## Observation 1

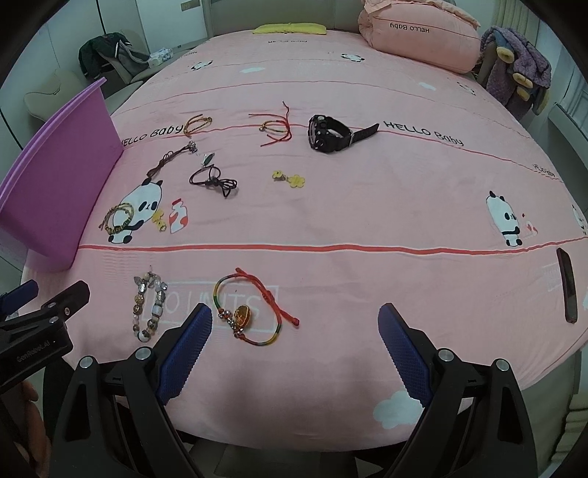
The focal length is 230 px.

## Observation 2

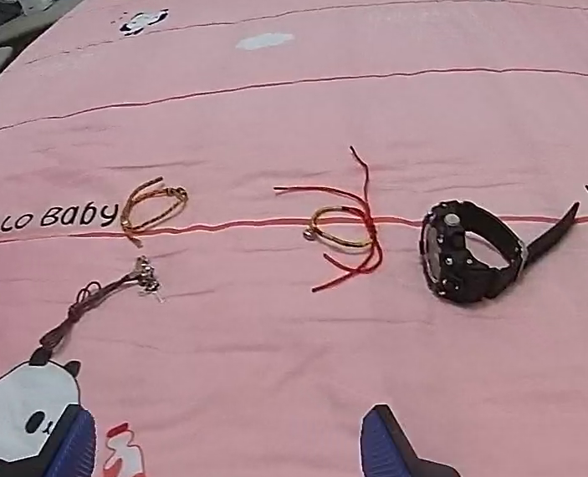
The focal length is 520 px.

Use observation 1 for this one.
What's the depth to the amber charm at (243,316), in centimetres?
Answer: Looks like 19.2 centimetres.
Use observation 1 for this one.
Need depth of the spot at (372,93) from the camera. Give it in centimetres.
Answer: 42.9 centimetres or so.
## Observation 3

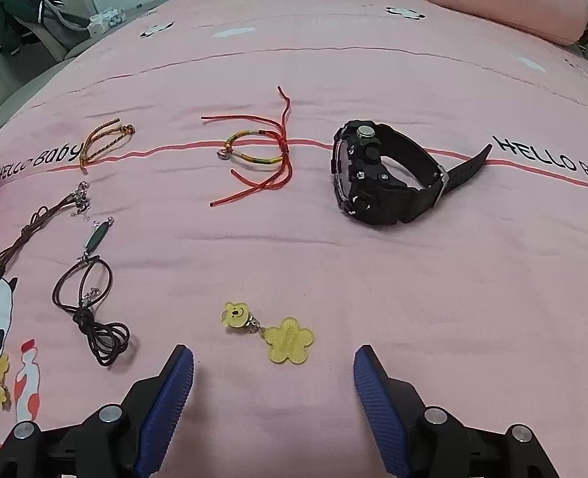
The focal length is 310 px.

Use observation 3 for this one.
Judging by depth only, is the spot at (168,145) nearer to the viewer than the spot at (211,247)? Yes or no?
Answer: no
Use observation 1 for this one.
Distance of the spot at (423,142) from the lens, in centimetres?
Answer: Looks like 33.4 centimetres.
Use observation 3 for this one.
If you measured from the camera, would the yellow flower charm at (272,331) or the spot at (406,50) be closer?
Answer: The yellow flower charm at (272,331) is closer to the camera.
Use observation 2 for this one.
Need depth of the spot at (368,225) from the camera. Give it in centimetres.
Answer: Its depth is about 37.0 centimetres.
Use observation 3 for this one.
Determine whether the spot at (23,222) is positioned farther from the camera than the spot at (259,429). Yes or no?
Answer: yes
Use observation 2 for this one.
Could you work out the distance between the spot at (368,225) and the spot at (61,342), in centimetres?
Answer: About 23.5 centimetres apart.
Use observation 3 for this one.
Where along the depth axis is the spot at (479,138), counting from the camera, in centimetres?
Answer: Looks like 22.6 centimetres.
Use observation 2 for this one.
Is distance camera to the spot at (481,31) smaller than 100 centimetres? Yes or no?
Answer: yes
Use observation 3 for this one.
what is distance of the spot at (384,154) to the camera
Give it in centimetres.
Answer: 20.2 centimetres or so.
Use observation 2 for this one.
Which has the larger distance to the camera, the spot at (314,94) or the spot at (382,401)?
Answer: That's the spot at (314,94).
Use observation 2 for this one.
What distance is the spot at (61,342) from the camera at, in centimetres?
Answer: It's about 32.9 centimetres away.
